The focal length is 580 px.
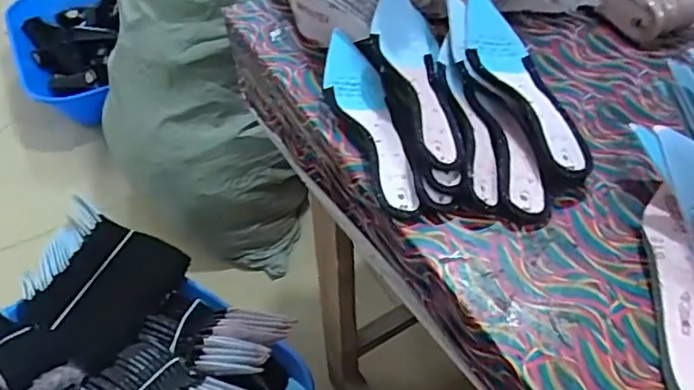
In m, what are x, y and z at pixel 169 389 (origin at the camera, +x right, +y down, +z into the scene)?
(-0.251, 0.276, 0.815)

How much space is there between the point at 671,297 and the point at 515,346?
0.125m

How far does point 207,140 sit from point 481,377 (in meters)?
0.800

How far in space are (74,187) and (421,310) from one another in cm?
121.9

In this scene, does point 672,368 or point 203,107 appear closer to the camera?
point 672,368

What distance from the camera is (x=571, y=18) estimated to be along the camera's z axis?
71.5cm

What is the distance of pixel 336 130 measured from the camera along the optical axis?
1.942ft

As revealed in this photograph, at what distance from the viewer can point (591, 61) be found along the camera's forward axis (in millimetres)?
652

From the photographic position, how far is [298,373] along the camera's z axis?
95.6 centimetres

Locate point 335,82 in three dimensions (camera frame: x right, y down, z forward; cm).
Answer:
(-1.3, -11.8, 60.1)

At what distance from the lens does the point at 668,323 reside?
42.9 cm

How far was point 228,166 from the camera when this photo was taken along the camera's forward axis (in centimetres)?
114.7

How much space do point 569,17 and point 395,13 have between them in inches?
9.83

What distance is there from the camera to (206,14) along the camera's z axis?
1.089 meters

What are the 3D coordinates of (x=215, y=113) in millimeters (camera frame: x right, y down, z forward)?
(-263, -163, 1149)

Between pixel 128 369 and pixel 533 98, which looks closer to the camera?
pixel 533 98

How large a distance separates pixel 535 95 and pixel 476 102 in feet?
0.189

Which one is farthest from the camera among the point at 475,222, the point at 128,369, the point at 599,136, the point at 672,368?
the point at 128,369

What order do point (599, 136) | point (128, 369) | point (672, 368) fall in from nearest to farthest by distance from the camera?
point (672, 368) < point (599, 136) < point (128, 369)

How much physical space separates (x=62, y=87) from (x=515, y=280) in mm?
1483

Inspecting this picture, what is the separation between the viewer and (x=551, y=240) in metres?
0.492

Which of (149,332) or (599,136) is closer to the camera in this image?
(599,136)

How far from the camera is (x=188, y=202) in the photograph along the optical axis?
1.170 meters
